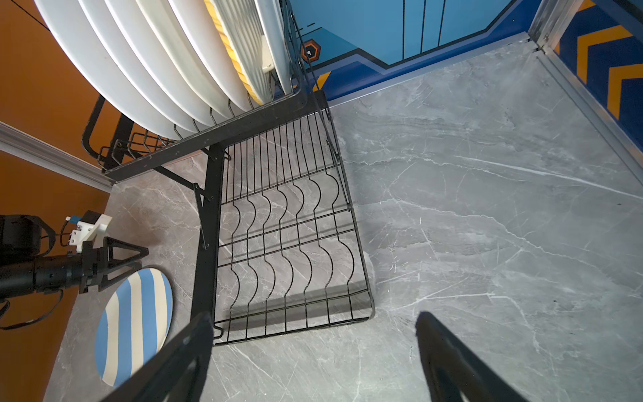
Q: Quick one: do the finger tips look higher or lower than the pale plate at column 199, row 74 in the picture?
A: Lower.
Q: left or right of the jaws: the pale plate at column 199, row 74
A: Left.
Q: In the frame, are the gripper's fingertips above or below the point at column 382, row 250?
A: Below.
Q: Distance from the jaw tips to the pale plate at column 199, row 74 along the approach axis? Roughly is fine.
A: 16 centimetres.
